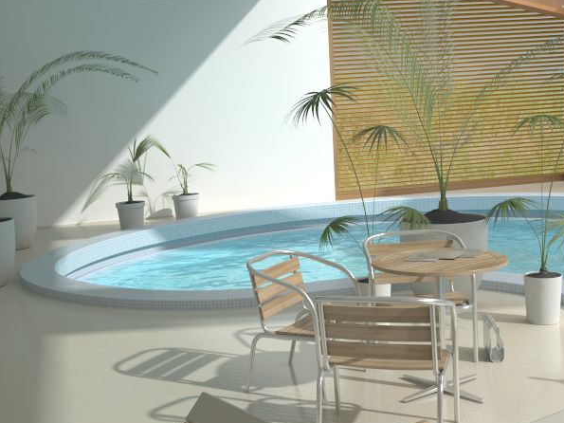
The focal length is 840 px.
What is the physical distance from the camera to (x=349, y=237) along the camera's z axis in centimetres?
1149

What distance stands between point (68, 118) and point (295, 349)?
779 cm

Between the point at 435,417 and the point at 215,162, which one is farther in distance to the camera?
the point at 215,162

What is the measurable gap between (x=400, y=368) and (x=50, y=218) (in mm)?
9307

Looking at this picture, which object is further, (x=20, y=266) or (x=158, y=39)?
(x=158, y=39)

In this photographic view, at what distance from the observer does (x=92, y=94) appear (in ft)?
40.2

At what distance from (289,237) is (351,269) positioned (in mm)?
2583

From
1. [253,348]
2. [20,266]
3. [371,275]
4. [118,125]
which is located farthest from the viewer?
[118,125]

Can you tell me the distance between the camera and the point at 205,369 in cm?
513

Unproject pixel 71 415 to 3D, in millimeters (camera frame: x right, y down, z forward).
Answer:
(-1129, 1097, 4419)

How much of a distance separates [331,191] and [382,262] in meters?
8.88

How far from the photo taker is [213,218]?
11727 mm

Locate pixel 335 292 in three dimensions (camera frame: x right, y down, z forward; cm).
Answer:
(43, 66, 685)

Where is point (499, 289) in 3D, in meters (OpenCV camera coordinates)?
(1.73, 0.63, 6.82)

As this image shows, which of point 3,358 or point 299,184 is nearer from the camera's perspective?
point 3,358

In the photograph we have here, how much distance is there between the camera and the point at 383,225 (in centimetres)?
1245

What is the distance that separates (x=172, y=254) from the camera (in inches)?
428

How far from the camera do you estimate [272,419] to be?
13.9 ft

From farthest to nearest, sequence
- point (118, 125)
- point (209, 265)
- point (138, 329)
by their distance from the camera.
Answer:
point (118, 125) > point (209, 265) > point (138, 329)

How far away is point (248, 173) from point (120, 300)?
6.30 metres

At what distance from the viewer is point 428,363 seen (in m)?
3.89

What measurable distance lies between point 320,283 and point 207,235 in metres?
4.92

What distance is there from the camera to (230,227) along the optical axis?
11.9 meters
